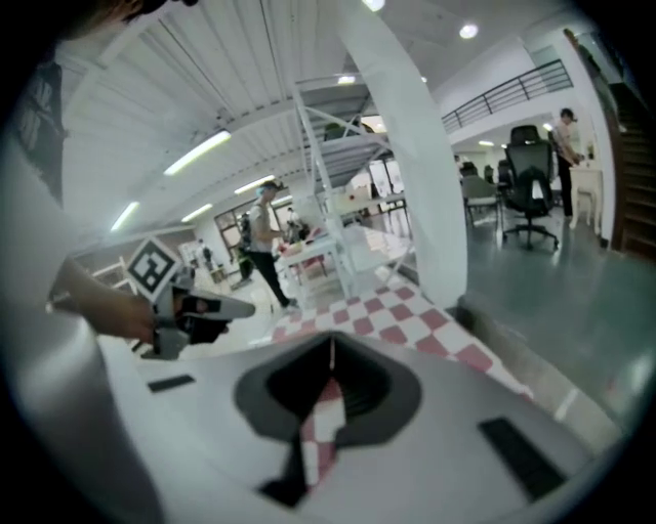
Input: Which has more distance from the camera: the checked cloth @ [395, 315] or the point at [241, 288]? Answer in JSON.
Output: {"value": "point at [241, 288]"}
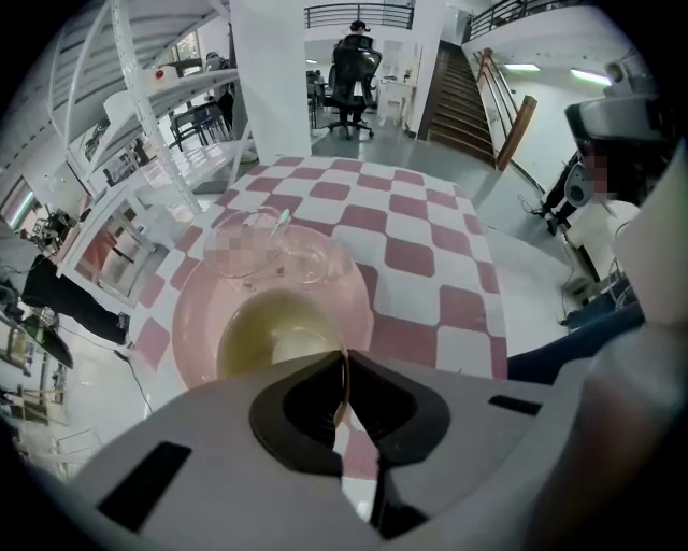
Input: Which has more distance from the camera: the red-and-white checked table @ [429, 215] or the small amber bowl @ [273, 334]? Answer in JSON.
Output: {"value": "red-and-white checked table"}
